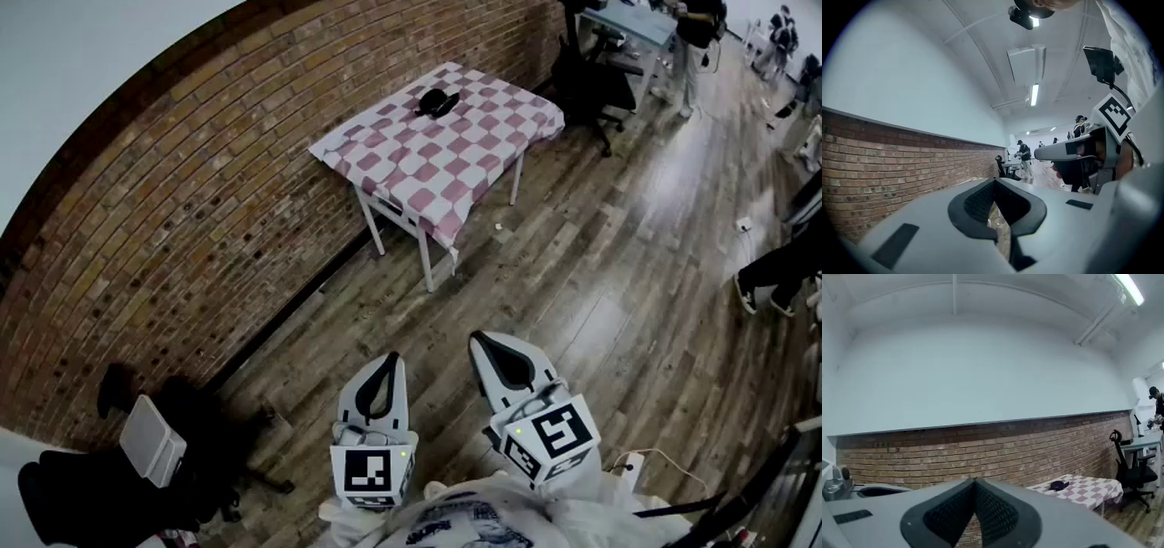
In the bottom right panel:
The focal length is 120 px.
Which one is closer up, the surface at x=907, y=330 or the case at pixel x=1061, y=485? the case at pixel x=1061, y=485
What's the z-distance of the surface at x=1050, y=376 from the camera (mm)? 1380 mm
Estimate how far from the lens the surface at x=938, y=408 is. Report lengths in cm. 94.5 cm
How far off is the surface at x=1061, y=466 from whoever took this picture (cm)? 118.1 cm
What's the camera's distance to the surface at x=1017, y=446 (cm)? 114.1 cm
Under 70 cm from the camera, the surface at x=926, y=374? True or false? false
